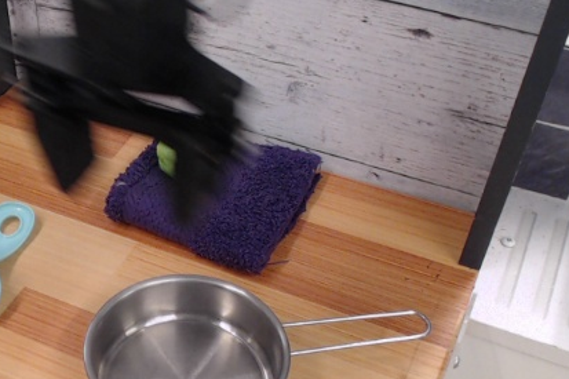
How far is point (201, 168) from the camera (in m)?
0.318
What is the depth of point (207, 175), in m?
0.322
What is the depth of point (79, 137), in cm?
36.4
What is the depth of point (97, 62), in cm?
30.9
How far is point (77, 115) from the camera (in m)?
0.344
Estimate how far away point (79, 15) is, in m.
0.297
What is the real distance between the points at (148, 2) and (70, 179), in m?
0.098
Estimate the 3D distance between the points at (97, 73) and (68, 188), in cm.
6.9
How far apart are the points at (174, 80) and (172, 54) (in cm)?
1.7
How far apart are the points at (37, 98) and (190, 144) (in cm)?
6.9
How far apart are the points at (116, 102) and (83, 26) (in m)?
0.041
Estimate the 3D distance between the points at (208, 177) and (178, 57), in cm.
4.7
